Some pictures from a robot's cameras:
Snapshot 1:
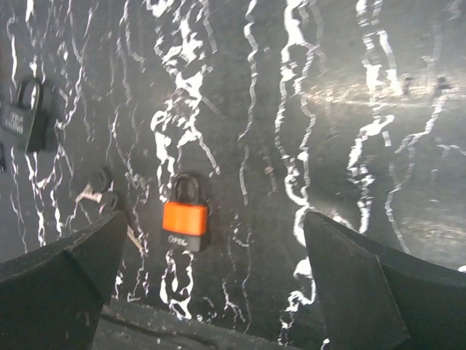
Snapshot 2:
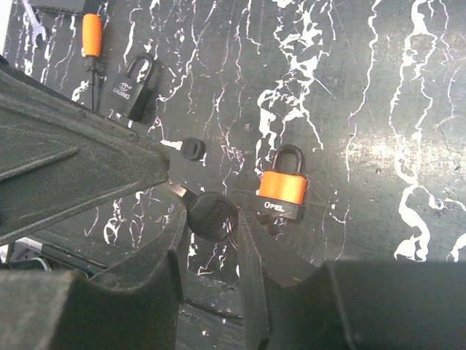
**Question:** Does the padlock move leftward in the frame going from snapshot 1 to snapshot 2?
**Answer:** no

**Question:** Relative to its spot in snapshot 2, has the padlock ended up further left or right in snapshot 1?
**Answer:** left

